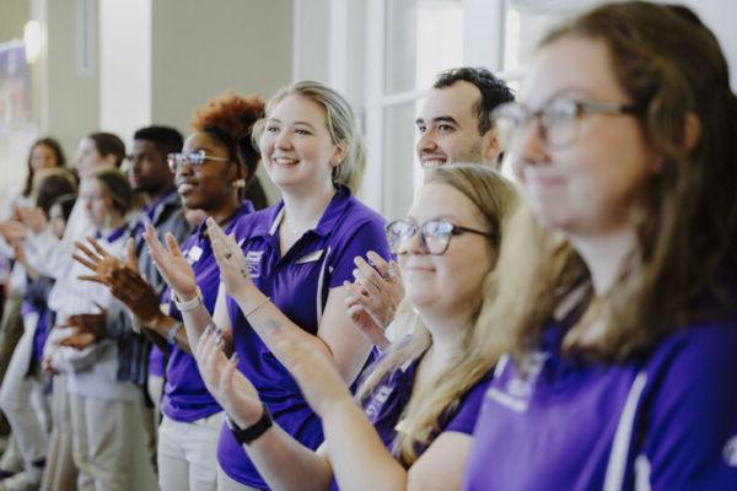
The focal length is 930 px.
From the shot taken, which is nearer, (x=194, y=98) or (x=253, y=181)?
(x=253, y=181)

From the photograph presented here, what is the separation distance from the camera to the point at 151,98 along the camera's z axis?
4.44 metres

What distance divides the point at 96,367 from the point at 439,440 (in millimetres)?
2517

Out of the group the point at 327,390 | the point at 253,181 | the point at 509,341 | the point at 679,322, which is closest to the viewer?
the point at 679,322

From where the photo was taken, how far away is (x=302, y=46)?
4.43 m

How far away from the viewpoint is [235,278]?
208cm

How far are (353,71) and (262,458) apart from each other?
2828 millimetres

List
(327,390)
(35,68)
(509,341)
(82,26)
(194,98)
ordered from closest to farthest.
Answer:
(509,341) < (327,390) < (194,98) < (82,26) < (35,68)

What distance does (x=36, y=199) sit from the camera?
15.8 feet

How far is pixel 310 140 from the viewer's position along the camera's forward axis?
2.31m

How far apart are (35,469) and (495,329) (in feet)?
12.5

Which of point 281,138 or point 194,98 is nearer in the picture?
point 281,138

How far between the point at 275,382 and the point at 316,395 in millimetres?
784

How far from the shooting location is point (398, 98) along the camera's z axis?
3.75 m

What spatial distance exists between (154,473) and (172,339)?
117cm

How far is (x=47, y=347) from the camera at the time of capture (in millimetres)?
3893

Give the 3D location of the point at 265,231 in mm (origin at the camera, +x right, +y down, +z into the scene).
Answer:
(-259, -36, 2350)

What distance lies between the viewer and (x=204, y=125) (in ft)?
9.73

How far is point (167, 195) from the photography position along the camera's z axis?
139 inches

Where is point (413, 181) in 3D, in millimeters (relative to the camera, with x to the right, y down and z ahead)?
(172, -247, 3564)

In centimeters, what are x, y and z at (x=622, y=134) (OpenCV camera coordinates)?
(24, -11, 89)

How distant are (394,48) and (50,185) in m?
2.03

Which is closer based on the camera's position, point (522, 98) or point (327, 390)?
point (522, 98)
